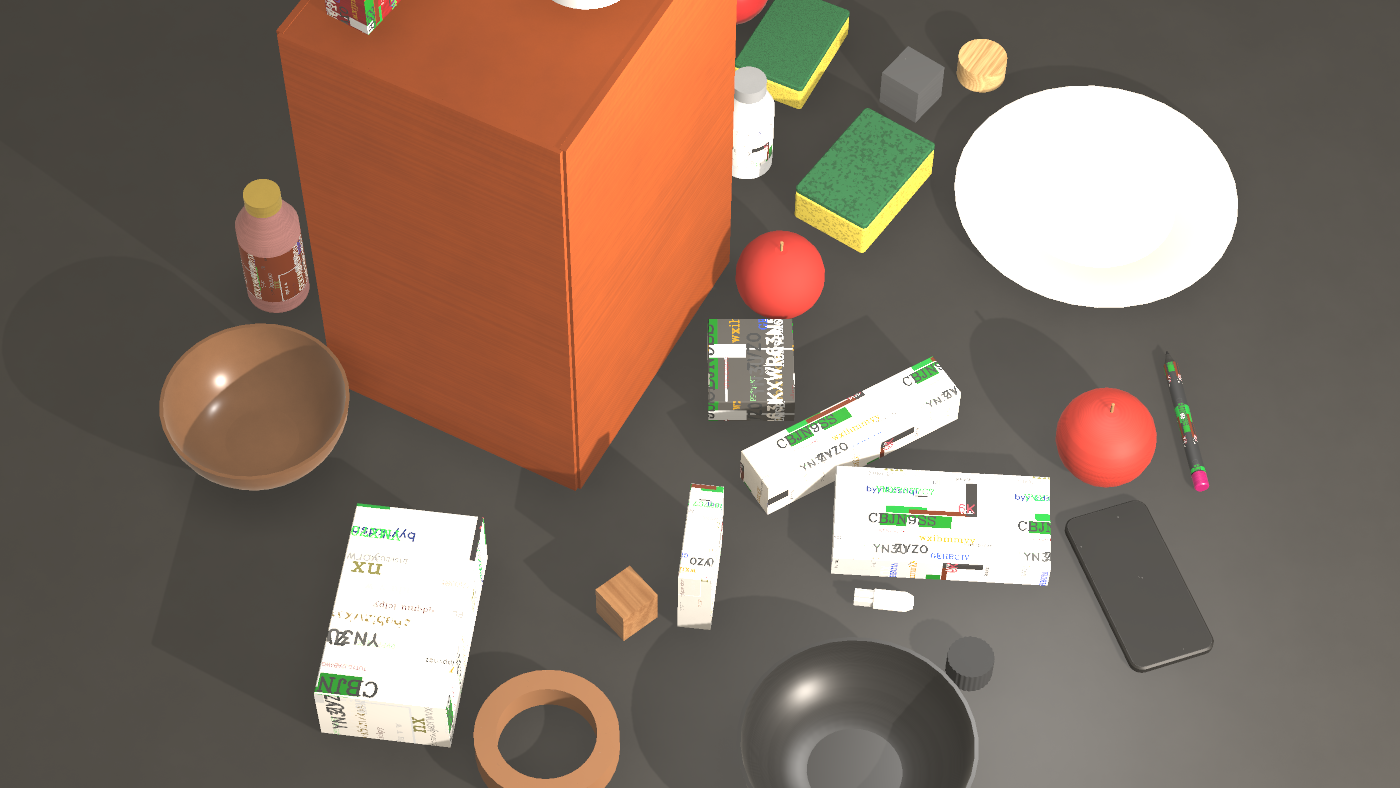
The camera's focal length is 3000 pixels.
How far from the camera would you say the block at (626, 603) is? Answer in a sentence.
Its depth is about 2.30 m.
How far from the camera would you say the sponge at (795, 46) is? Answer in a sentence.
Its depth is about 2.63 m.
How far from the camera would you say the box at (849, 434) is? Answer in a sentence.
Its depth is about 2.39 m.
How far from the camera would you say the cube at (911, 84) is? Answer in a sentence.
Its depth is about 2.59 m.
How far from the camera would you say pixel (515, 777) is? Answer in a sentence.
Its depth is about 2.23 m.
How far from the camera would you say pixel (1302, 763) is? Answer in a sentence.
Its depth is about 2.27 m.
